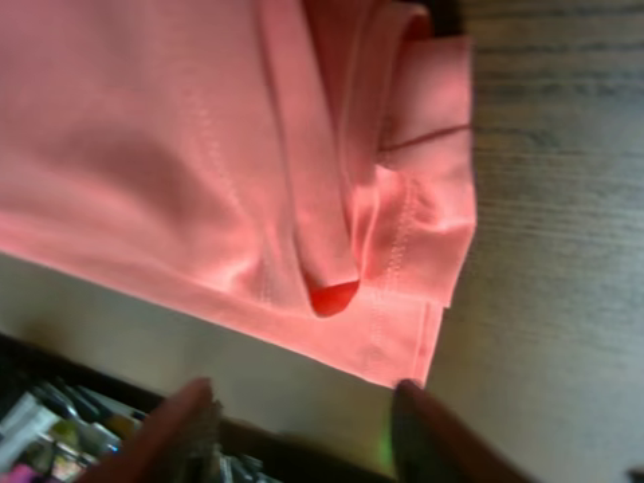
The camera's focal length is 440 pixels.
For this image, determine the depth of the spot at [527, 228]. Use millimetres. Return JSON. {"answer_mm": 115}
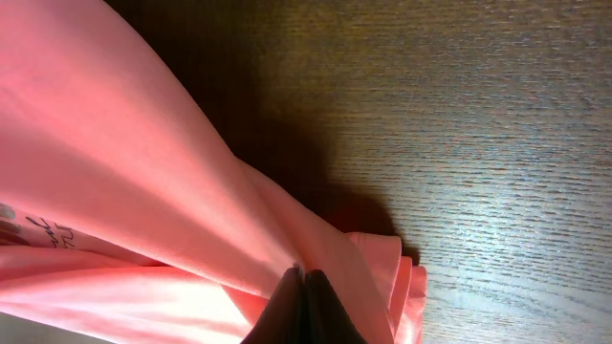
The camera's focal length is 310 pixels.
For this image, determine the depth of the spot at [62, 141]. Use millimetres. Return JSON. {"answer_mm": 130}
